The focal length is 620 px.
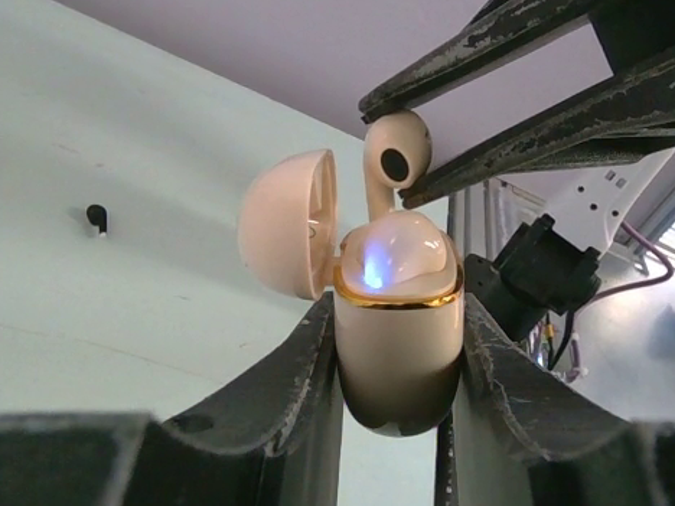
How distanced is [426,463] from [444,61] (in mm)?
428

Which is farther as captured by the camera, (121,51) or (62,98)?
(121,51)

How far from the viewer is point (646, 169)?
0.47m

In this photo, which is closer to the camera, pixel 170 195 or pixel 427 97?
pixel 427 97

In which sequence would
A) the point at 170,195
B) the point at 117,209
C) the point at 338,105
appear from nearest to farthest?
the point at 117,209 → the point at 170,195 → the point at 338,105

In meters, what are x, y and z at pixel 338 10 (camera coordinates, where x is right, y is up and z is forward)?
(0.002, 0.302, 0.766)

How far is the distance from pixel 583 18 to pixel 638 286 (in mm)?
778

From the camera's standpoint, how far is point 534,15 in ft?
0.36

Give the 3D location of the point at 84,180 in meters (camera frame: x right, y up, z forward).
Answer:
(-0.220, 0.064, 0.572)

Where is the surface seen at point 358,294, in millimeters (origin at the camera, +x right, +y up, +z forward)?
(4, -7, 100)

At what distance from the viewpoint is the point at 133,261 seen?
0.53 meters

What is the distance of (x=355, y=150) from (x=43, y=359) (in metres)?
0.46

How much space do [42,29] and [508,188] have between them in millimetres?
611

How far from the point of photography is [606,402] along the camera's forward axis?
615 mm

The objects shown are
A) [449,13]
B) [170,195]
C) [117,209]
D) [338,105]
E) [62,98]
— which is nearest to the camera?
[117,209]

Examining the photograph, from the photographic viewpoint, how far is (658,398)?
65.1 cm

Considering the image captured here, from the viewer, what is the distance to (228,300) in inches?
21.08

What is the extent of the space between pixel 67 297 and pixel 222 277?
123mm

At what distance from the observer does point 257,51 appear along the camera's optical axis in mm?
816

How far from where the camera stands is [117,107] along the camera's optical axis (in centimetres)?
66.6

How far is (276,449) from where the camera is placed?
7.1cm

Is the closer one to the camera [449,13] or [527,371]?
[527,371]

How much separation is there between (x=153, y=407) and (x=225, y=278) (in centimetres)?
13.9
